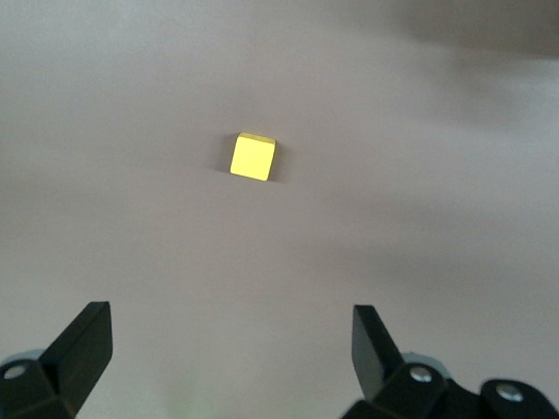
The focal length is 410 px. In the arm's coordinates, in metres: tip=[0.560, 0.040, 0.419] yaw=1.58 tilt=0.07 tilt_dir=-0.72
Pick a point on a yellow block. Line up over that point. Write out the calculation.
Yellow block: at (254, 150)
Going straight down, the gripper lands at: (264, 164)
Error right in the image ~ -0.013 m
Error up in the image ~ 0.018 m
Image right, in the arm's axes = (cos(yaw), sin(yaw)) = (cos(1.58), sin(1.58)) = (-0.009, 1.000)
Image up, in the arm's axes = (-sin(yaw), cos(yaw)) = (-1.000, -0.009)
Move = error right * image right + error up * image up = -0.013 * (-0.009, 1.000) + 0.018 * (-1.000, -0.009) = (-0.018, -0.013) m
Goal = tip + move = (0.560, 0.040) + (-0.018, -0.013) = (0.542, 0.027) m
Distance to move = sqrt((-0.018)**2 + (-0.013)**2) = 0.022 m
Lined up before moving (within 0.02 m)? 0.022 >= 0.02, so no
